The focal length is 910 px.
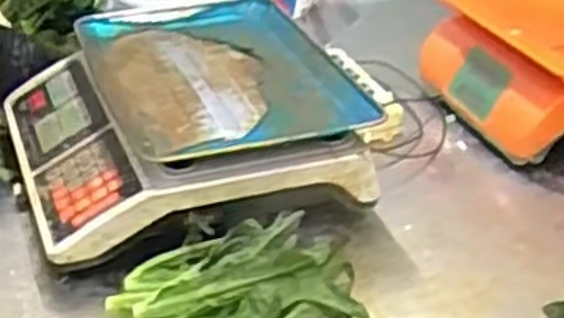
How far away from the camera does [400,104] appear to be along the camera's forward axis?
3.399 feet

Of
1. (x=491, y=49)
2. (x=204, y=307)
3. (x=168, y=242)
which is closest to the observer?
(x=204, y=307)

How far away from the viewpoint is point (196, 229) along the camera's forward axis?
2.639 ft

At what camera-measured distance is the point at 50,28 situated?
1120mm

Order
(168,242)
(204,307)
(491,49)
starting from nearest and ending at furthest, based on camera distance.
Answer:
1. (204,307)
2. (168,242)
3. (491,49)

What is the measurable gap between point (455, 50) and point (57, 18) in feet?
1.58

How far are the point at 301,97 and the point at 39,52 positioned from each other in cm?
33.8

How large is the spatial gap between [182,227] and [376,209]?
0.676 ft

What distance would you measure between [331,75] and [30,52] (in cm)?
34.3

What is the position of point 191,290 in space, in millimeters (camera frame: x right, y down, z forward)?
(-68, 99, 683)

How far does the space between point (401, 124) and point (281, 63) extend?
165mm

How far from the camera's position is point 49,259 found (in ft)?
2.62

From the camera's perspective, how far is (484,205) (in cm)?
93.6

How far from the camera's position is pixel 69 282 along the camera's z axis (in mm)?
798

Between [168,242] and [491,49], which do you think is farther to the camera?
[491,49]

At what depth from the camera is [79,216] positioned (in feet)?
2.66

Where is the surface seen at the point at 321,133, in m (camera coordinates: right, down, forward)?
(0.035, -0.022, 0.821)

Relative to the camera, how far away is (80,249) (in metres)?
0.79

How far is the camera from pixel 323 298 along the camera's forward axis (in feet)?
2.14

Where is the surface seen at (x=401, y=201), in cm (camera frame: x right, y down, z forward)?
(12.1, 4.3, 93.8)

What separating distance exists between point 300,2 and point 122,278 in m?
0.62

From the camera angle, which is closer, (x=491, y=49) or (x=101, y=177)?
(x=101, y=177)

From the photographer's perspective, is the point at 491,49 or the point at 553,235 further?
the point at 491,49
